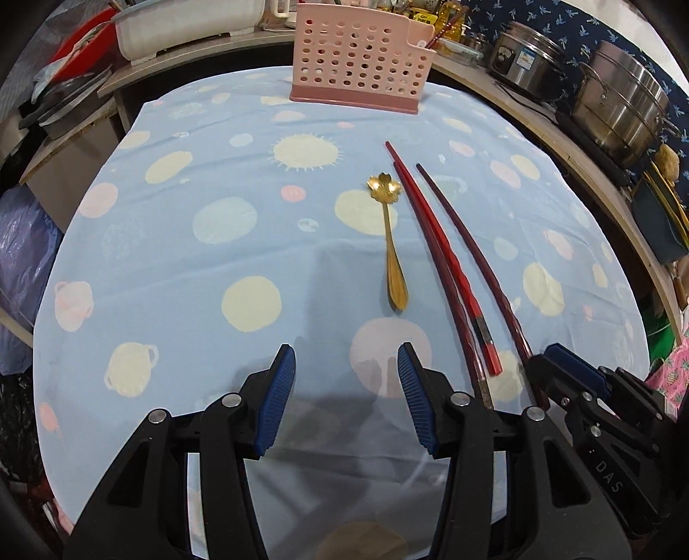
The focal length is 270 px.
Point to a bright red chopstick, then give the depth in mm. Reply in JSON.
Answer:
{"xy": [457, 267], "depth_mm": 173}

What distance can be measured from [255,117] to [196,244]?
19.4 cm

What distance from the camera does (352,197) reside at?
0.20 metres

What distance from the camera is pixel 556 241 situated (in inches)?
8.77

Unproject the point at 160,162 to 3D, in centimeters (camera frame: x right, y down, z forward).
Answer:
(-18.8, -12.0, 20.3)

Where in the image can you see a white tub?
(189, 26)

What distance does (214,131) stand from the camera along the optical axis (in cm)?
23.7

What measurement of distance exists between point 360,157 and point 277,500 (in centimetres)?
26.8

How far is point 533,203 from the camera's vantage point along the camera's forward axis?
25.1 cm

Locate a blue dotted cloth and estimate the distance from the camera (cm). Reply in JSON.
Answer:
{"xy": [215, 215], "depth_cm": 17.5}

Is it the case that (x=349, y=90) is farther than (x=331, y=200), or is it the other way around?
(x=349, y=90)

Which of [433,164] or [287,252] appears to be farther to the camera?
[433,164]

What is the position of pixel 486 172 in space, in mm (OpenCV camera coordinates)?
(167, -125, 262)

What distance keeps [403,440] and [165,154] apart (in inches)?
12.65

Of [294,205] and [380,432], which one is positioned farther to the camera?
[294,205]

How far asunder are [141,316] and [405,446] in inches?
6.73

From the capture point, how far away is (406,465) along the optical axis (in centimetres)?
10.9

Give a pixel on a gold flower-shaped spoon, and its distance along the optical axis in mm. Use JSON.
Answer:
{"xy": [389, 241], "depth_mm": 183}

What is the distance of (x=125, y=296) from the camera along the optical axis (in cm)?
13.2

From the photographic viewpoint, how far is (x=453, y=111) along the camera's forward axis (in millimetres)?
362

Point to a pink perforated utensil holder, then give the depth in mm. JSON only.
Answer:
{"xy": [357, 60], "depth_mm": 250}

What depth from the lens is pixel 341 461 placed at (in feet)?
0.35

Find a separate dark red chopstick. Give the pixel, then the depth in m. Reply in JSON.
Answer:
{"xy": [478, 254], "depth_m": 0.186}
